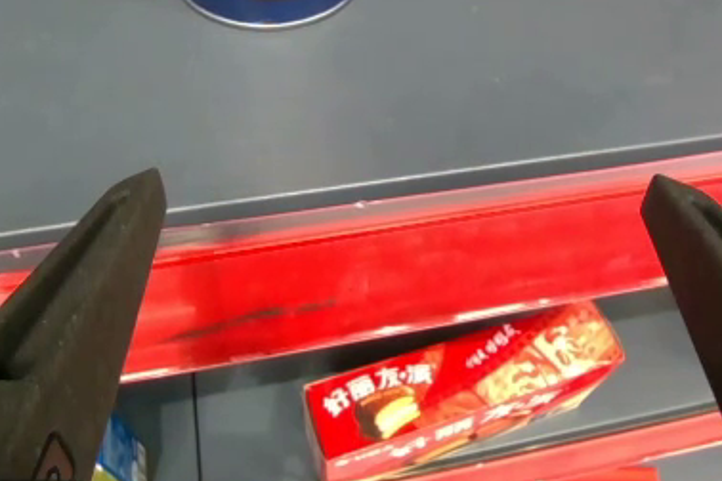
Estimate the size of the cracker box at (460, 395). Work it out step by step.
Actual size ≈ 22.9 cm
Opposite edges: (314, 441), (619, 346)
Size in the image = √((619 − 314)² + (441 − 346)²) = 319 px
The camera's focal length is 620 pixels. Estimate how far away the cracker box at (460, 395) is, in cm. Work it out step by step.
Depth = focal length × actual size / size in the image = 620 × 22.9 / 319 = 44.5 cm
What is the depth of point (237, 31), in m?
0.21
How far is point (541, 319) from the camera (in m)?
0.46
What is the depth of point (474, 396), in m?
0.43
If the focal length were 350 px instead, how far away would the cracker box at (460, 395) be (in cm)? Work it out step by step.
Depth = focal length × actual size / size in the image = 350 × 22.9 / 319 = 25.1 cm
